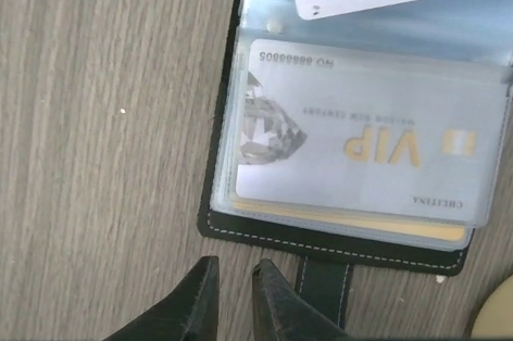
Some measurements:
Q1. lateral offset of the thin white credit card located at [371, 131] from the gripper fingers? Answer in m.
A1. right: 0.047

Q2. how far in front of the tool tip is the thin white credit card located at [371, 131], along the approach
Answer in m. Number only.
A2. 0.042

